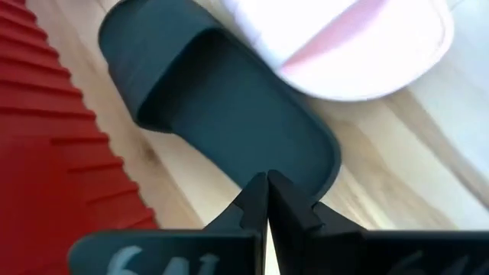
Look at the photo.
How much left-right adjustment before the fingers are lined up with the pink slide at (348, 49) in centimeters? No need to be exact.
Approximately 6 cm to the right.
distance from fingertips to the black slide at (202, 92) in centimeters? No need to be exact.
10 cm away.
In the tool frame, where vertically is the pink slide at (348, 49) compared with the gripper's line of pointing in centimeters? No need to be exact.
Target offset 6 cm up.
gripper pushed 3.6 cm where it points... still short of the pink slide at (348, 49)? (Y/N)
Y
